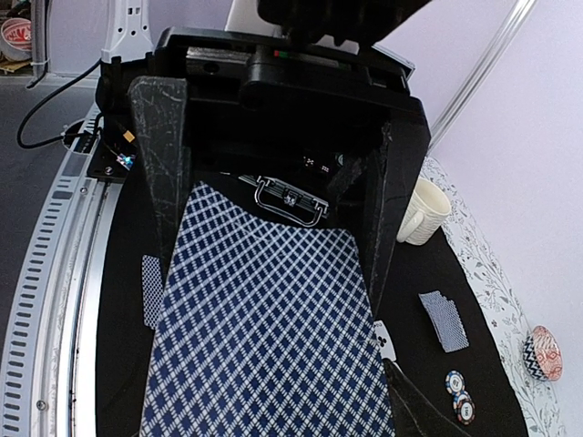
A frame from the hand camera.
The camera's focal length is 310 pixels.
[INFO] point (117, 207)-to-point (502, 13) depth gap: 182 mm.
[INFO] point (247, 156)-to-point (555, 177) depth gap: 367 mm.
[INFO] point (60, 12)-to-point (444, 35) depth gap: 195 mm.
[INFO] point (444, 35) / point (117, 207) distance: 759 mm.
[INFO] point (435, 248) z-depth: 549 mm.
